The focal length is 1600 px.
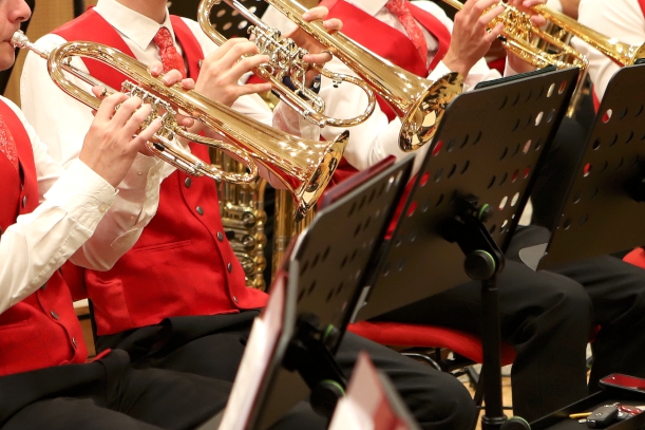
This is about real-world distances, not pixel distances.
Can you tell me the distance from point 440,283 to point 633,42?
166cm

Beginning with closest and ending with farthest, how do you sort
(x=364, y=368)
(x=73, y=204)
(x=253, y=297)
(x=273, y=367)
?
(x=364, y=368), (x=273, y=367), (x=73, y=204), (x=253, y=297)

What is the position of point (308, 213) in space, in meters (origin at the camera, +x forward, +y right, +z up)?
(3.27, -0.03, 0.00)

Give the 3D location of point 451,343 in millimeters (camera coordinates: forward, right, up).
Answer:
(3513, 274, -275)

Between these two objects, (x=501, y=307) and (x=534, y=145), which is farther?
(x=501, y=307)

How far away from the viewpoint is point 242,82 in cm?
313

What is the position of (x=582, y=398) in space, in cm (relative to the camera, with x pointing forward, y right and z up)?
(364, 57, -40)

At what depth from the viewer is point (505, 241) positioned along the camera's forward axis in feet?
10.1

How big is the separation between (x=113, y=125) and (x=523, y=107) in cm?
75

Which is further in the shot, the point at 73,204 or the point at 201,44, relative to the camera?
the point at 201,44

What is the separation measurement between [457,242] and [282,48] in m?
0.76

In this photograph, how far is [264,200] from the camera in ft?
12.2

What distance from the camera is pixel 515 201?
3.09m

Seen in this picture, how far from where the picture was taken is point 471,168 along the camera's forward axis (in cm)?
287

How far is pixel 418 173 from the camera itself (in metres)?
2.71

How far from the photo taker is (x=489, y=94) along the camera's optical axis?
2.77m

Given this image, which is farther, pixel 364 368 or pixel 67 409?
pixel 67 409

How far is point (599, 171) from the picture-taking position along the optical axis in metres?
3.10

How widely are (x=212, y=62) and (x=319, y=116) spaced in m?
0.49

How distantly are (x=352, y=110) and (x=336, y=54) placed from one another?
0.65 ft

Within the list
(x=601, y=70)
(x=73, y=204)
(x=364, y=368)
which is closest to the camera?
(x=364, y=368)

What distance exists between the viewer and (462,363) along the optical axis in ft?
13.0

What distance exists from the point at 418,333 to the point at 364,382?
240 cm
